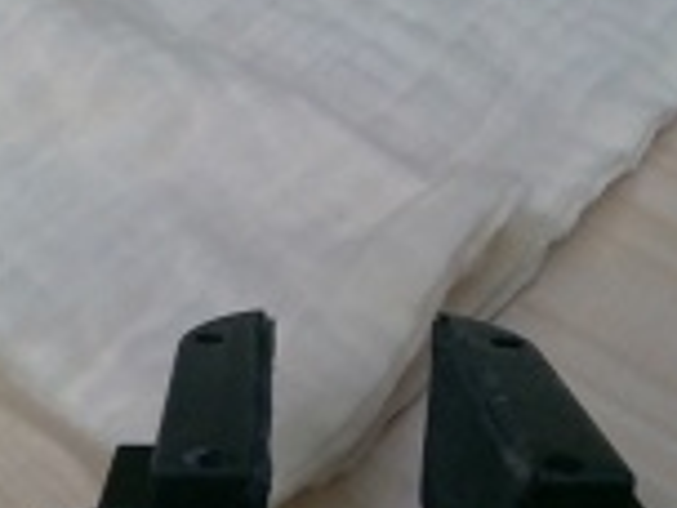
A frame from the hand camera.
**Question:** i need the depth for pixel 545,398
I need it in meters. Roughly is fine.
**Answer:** 0.08 m, roughly.

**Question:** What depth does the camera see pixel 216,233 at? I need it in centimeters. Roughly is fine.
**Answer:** Roughly 17 cm from the viewpoint.

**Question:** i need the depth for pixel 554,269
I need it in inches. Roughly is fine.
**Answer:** Maybe 6 in.

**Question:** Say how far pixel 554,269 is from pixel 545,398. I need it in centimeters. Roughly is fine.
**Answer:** 8 cm

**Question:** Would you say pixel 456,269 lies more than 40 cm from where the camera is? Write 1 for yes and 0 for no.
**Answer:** 0

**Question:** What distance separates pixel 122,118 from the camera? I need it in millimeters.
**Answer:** I'd estimate 181 mm.

